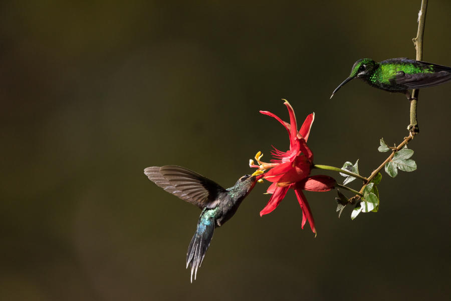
### What's the camera's distance to the red flower at pixel (292, 168) in inches? Tell me briefly.
The camera is 15.8 inches from the red flower at pixel (292, 168).

### What's the camera's distance to the dark hummingbird at pixel (204, 200) in inches? Tell me briefly.
The camera is 19.6 inches from the dark hummingbird at pixel (204, 200).

### What's the camera's distance to the spot at pixel (380, 79) in inches? Tell me briefly.
The camera is 16.9 inches from the spot at pixel (380, 79).

### What's the camera's distance to the spot at pixel (416, 74) in inches? Tell me briefly.
The camera is 15.8 inches from the spot at pixel (416, 74).

### What's the camera's distance to the spot at pixel (188, 175) in inches? Tell me briefly.
The camera is 18.4 inches from the spot at pixel (188, 175).

